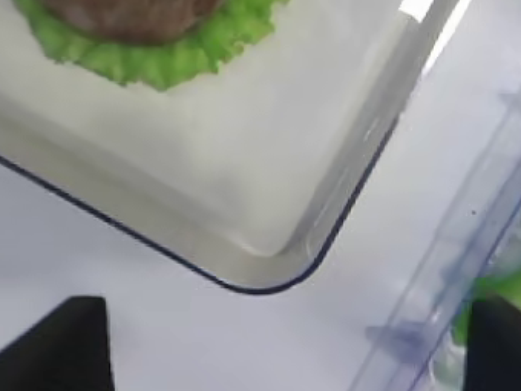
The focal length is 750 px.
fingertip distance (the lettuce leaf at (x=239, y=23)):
17.7 centimetres.
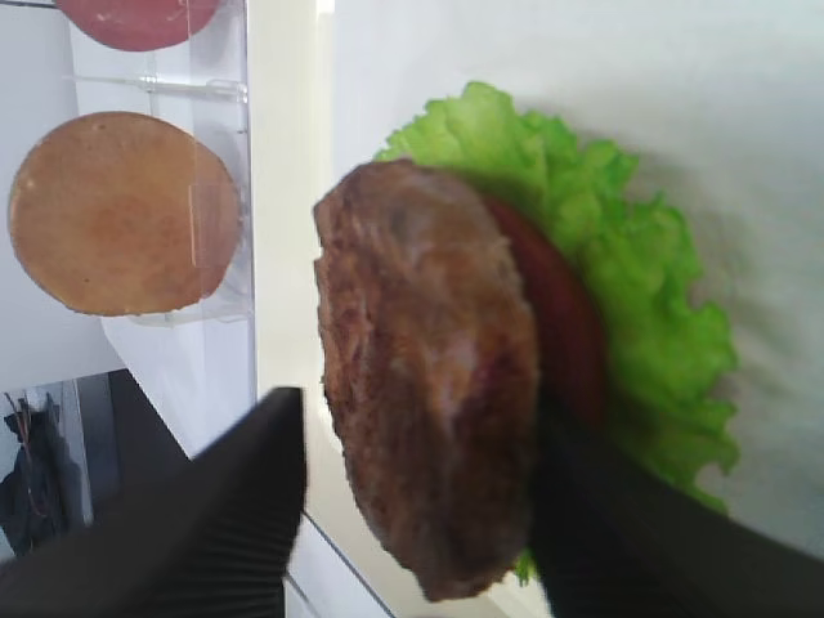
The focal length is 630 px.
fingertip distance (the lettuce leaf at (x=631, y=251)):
5.1 centimetres.
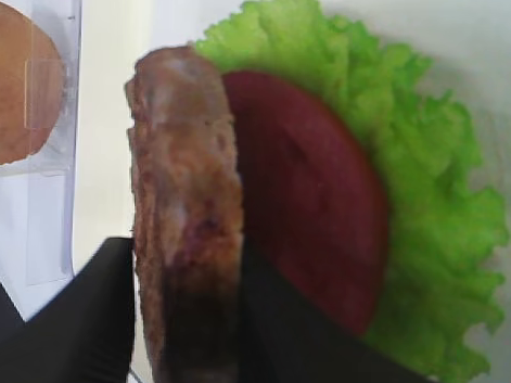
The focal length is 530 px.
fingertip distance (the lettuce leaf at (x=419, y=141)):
5.8 centimetres.
